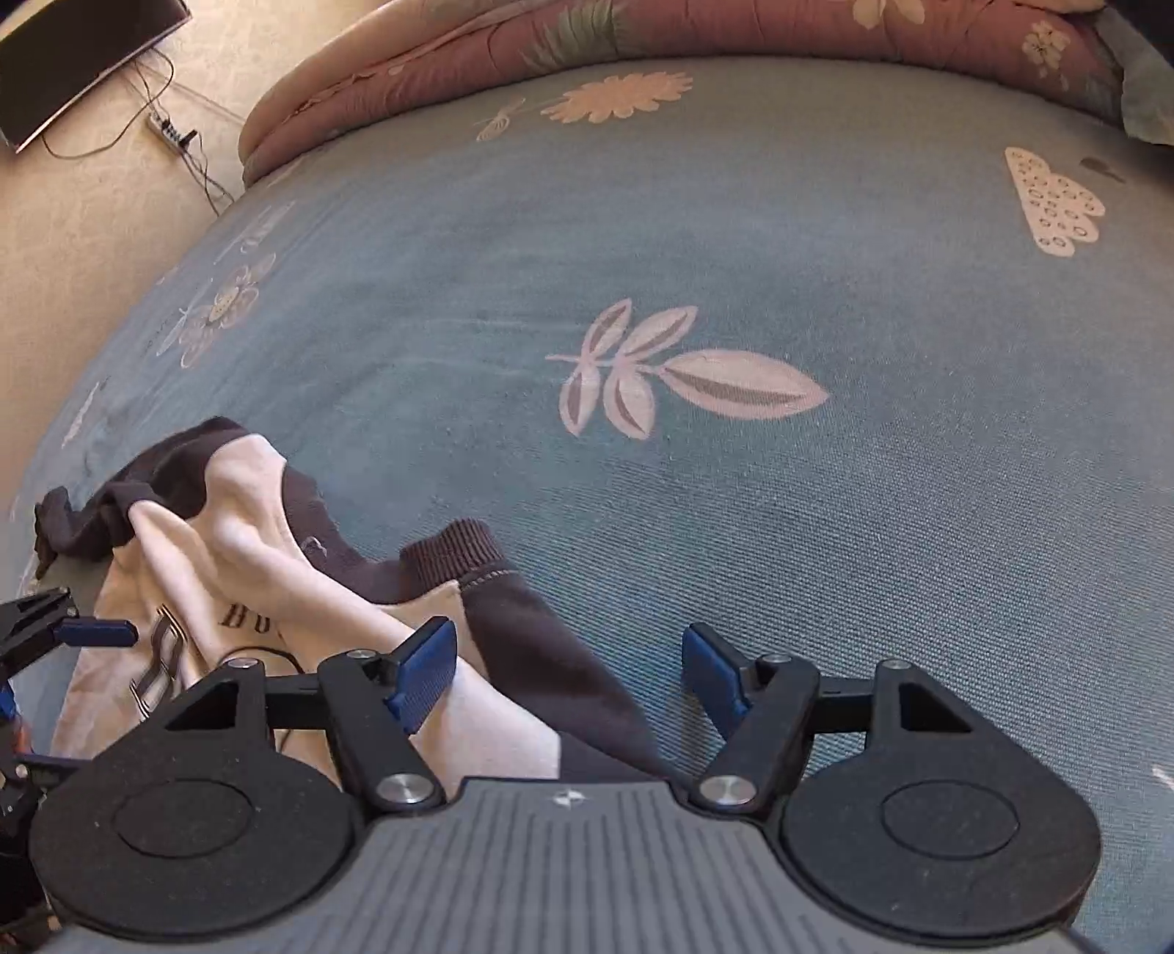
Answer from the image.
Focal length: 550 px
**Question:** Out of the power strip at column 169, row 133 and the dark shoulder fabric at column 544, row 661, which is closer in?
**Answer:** the dark shoulder fabric

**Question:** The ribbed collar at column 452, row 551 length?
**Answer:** about 1.2 inches

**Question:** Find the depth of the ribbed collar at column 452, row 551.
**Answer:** about 7.2 inches

